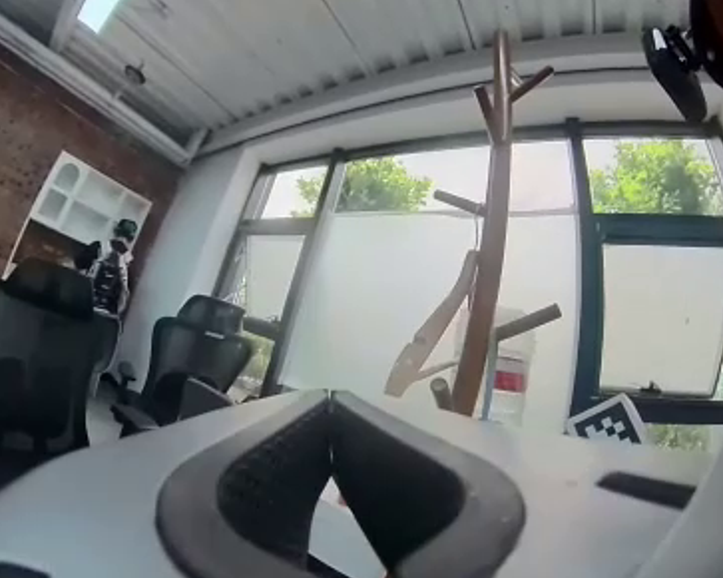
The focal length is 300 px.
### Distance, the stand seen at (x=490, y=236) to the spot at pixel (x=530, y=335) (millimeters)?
About 723 mm, straight-line.

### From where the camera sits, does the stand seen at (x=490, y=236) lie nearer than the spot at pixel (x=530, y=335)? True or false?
true

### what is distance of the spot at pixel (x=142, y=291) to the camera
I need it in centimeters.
270.0 cm, roughly.

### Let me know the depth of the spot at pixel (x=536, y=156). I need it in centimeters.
It's 164.0 cm away.

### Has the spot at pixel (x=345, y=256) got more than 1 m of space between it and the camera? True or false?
true

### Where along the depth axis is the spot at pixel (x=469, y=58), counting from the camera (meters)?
1.492 m from the camera.

